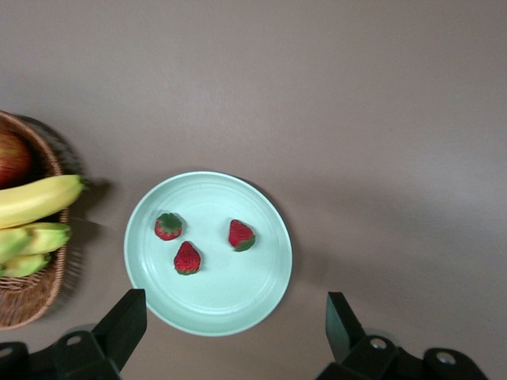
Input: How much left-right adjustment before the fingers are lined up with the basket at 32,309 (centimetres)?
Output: 27.6 cm to the left
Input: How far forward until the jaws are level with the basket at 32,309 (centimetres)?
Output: 21.6 cm
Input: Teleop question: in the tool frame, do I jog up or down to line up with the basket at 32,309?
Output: down
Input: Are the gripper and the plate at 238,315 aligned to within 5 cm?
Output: no
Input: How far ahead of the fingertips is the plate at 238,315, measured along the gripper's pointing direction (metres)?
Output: 0.199 m
